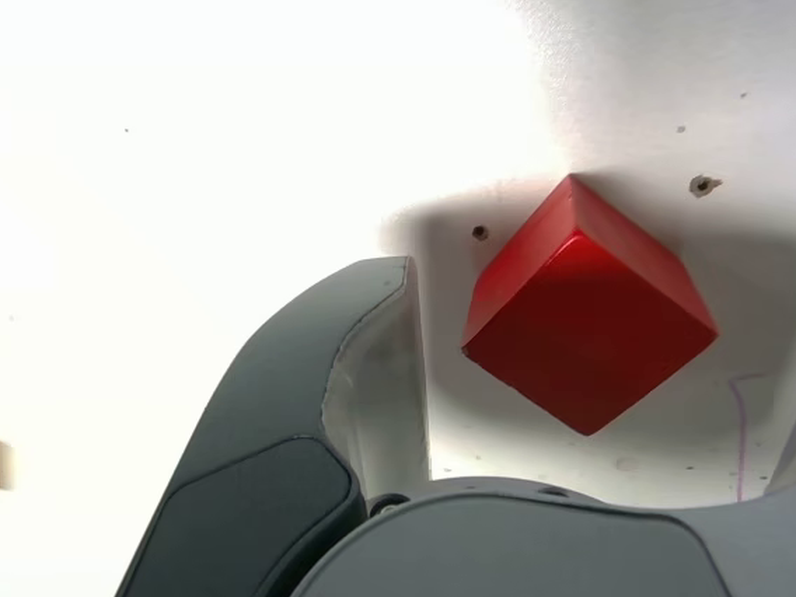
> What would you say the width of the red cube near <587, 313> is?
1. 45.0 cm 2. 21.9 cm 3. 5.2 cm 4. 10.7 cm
3
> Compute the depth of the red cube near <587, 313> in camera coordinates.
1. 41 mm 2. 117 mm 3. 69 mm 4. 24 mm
2
